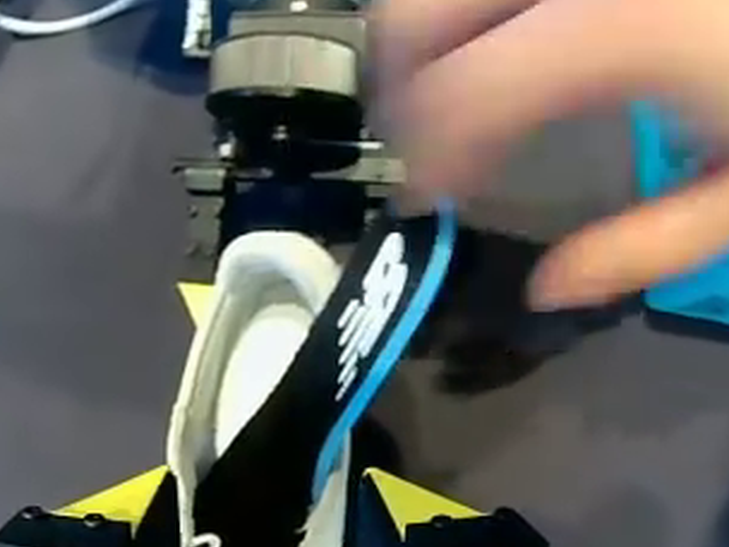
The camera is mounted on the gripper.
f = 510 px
The depth of the point at (193, 149) is 339mm.
From the viewpoint of this photo, the point at (145, 250) is 317mm away.
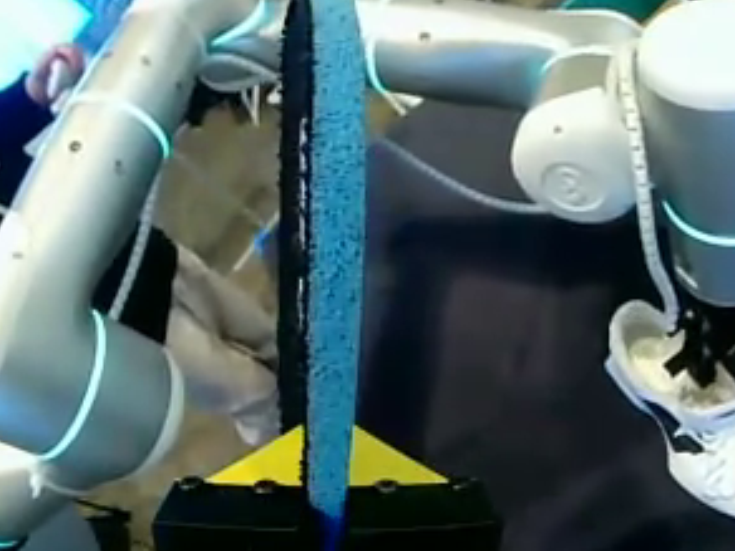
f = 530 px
The depth of the point at (592, 328) is 621mm.
From the viewpoint of this photo, the point at (484, 479) is 610mm away.
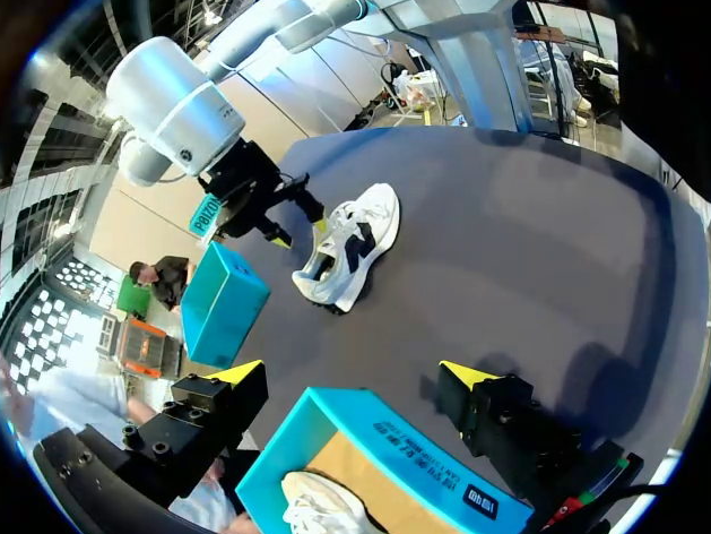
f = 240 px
The depth of the box seen at (378, 432) is 237mm.
From the viewpoint of this photo, the point at (369, 101) is 2429mm away.
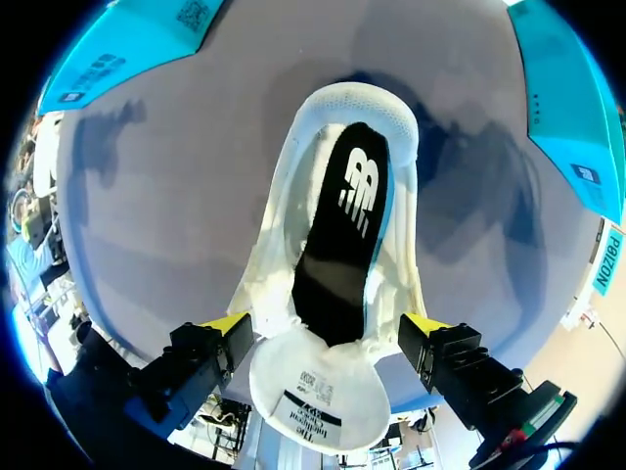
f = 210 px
The depth of the point at (211, 101) is 142mm.
From the viewpoint of this photo, the point at (434, 360) is 67mm away.
